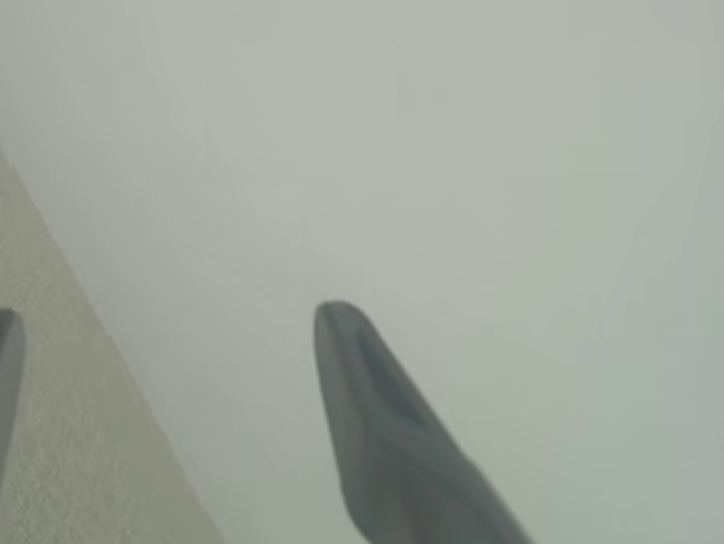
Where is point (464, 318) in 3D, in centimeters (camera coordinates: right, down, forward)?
(8.8, 4.2, 69.6)

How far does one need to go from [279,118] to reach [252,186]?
0.06 metres

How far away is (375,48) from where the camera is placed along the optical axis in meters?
0.60

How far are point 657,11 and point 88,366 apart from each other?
503mm

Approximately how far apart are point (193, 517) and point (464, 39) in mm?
412

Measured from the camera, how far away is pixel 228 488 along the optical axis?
0.74 meters

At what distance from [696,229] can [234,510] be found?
498 mm

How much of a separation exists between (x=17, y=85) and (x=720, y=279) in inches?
24.61

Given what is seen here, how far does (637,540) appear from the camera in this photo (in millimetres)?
814

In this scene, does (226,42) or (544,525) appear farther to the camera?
(544,525)

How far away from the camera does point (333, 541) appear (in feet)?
2.54

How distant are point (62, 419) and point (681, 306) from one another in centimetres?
56.6

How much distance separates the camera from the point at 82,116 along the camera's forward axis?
23.01 inches

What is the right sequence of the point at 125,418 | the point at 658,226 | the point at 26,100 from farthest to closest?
the point at 658,226
the point at 26,100
the point at 125,418

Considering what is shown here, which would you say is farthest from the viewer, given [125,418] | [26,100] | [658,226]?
[658,226]

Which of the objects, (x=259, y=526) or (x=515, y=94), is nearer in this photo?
(x=515, y=94)

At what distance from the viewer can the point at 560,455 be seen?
76.4 centimetres

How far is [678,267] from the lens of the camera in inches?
27.62

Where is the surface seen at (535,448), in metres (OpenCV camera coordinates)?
(0.162, 0.170, 0.758)

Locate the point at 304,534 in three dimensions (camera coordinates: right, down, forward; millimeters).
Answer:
(-59, 273, 771)

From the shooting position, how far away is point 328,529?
77.0cm

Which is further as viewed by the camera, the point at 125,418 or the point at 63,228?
the point at 63,228

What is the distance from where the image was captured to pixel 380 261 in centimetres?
66.6
